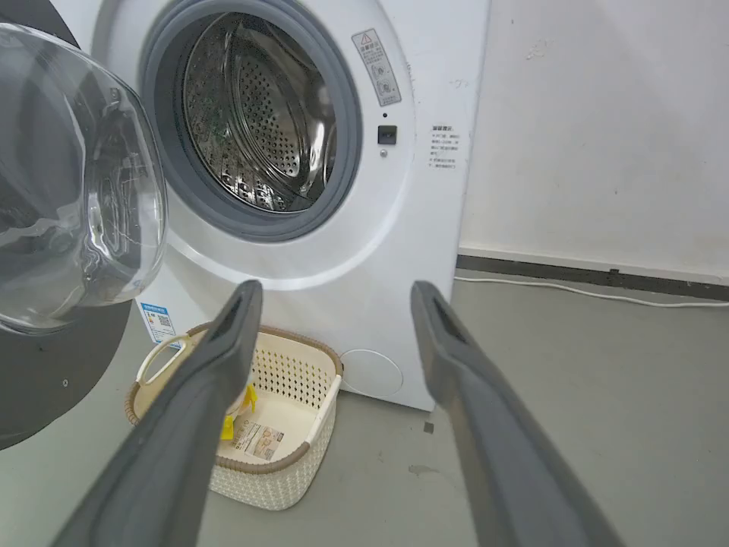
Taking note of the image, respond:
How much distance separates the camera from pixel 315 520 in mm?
527

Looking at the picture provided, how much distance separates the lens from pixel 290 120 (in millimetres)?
804

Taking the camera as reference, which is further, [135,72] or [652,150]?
[652,150]

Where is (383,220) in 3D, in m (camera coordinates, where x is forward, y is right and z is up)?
(0.505, 0.024, 0.072)

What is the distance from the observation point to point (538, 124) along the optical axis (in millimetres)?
870

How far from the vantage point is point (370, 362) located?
626 mm

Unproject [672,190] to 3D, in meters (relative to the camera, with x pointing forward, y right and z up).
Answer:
(0.873, 0.684, 0.186)

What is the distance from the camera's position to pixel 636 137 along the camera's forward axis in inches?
32.96

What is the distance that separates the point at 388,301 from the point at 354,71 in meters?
0.305

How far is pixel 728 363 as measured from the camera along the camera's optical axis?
0.791m

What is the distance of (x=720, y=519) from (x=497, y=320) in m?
0.486

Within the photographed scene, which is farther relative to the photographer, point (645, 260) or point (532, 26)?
point (645, 260)

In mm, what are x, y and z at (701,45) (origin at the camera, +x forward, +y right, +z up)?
(730, 643, 434)

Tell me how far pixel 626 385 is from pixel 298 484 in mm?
643

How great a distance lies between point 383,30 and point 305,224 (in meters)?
0.262

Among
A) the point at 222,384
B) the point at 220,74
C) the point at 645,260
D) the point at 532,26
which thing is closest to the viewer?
the point at 222,384

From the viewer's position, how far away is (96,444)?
24.00 inches

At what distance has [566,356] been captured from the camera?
2.675 ft

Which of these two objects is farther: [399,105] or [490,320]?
[490,320]

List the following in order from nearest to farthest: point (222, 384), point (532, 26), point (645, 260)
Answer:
1. point (222, 384)
2. point (532, 26)
3. point (645, 260)

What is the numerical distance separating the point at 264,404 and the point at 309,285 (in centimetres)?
26.4

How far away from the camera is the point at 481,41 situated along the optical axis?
0.362 m

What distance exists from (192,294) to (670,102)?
3.371ft
